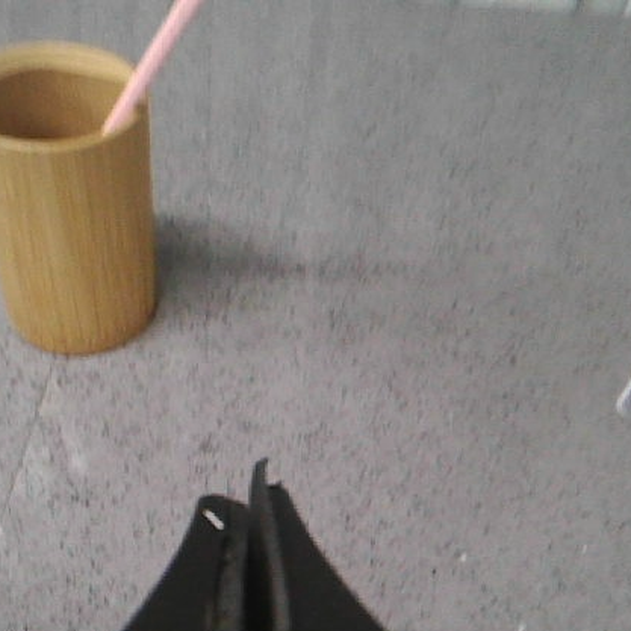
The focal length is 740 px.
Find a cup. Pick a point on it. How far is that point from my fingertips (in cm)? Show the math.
Where the fingertips would meet: at (250, 550), depth ≈ 11.7 cm
Cup: at (62, 189), depth ≈ 30.2 cm
Forward = object depth - fingertip depth = 30.2 - 11.7 = 18.5 cm
Right of the fingertips ≈ -7.1 cm
Down from the fingertips ≈ -9.5 cm
Total distance = √(forward² + right² + down²) = √(18.5² + (-7.1)² + (-9.5)²) = 22.0 cm
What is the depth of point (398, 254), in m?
0.444
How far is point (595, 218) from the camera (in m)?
0.471
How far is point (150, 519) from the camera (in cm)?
32.9
